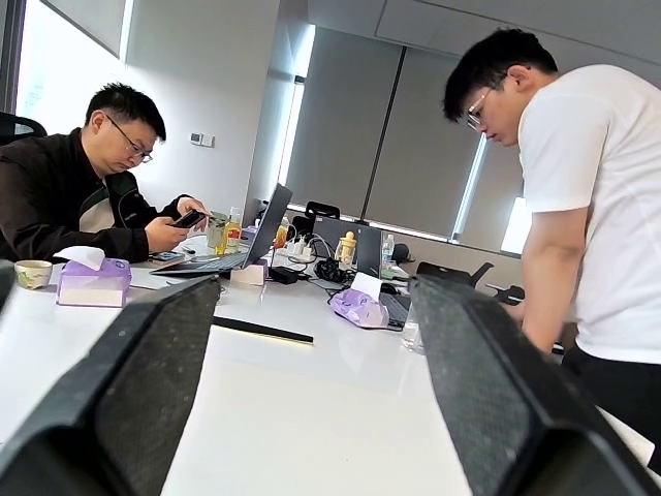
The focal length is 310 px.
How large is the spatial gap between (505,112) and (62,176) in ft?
3.835

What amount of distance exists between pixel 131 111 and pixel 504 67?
39.12 inches

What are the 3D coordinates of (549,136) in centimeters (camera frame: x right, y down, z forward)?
(46.7, -26.5, 64.5)

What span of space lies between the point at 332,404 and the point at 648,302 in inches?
26.20

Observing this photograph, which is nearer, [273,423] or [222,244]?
[273,423]

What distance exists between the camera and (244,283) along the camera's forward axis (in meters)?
0.887

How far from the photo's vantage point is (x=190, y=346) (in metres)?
0.082

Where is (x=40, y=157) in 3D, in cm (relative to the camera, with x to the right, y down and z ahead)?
(-73.4, -28.2, 80.9)

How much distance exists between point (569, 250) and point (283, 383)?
64.7cm

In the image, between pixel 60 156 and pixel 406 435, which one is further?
pixel 60 156

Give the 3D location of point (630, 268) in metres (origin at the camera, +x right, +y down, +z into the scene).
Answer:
(0.611, 0.005, 0.619)

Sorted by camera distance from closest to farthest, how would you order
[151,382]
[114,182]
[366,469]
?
[151,382]
[366,469]
[114,182]

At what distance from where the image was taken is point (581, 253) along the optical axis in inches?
26.24

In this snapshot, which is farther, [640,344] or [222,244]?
[222,244]

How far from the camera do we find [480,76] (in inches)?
30.79

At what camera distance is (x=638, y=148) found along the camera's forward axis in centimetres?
58.4

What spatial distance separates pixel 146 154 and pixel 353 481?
40.86 inches

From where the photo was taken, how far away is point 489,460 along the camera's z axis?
6.2 cm

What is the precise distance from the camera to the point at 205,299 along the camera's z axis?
9.1cm

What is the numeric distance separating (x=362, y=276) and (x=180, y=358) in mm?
718

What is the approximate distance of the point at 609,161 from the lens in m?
0.608

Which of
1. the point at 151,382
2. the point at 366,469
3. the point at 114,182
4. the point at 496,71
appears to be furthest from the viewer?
the point at 114,182

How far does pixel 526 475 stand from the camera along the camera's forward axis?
0.176 ft
